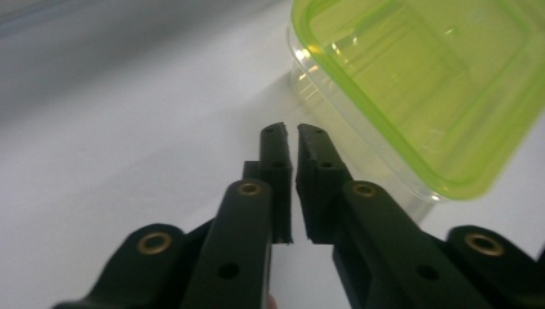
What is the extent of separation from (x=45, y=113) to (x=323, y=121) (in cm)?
13.4

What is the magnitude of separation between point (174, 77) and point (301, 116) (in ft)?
0.23

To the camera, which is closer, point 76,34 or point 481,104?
point 76,34

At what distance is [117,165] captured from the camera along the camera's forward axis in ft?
0.41

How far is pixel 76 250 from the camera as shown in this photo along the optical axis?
0.11 meters

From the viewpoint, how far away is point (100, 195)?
12.0 centimetres

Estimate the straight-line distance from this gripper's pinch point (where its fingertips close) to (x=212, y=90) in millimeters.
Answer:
60

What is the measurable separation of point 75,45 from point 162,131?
0.06 meters

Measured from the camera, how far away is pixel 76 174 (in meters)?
0.12

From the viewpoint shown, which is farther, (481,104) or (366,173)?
(481,104)

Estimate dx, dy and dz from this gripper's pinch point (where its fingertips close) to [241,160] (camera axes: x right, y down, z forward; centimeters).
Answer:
(-2.0, 0.7, 3.2)

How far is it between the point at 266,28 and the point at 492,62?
170 mm

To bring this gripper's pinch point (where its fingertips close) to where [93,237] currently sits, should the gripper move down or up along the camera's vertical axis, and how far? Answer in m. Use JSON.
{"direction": "down", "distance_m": 0.039}

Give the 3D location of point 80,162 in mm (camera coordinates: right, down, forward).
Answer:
(-84, 4, 122)

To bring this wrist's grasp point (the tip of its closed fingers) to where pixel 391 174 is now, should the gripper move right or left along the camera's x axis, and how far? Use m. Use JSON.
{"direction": "right", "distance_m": 0.063}

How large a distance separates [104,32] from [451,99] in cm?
20.8

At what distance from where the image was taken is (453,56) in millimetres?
196

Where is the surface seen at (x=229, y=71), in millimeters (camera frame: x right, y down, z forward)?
(-24, -45, 152)

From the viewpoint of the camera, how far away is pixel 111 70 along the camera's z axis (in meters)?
0.14

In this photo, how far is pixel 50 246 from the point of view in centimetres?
11.1

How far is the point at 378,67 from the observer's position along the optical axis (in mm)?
174

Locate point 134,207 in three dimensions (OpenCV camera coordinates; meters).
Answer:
(-0.061, 0.023, 0.122)

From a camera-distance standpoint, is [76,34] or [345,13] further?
[345,13]

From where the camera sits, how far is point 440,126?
0.560ft
